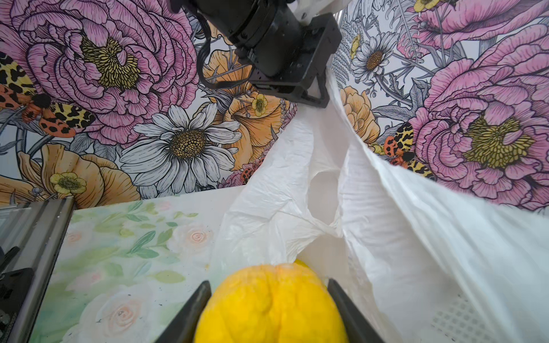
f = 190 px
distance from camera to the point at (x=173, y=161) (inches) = 22.4
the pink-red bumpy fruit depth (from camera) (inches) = no pink-red bumpy fruit in view
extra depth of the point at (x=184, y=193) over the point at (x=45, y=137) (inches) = 8.8
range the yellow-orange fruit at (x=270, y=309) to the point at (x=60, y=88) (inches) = 22.6
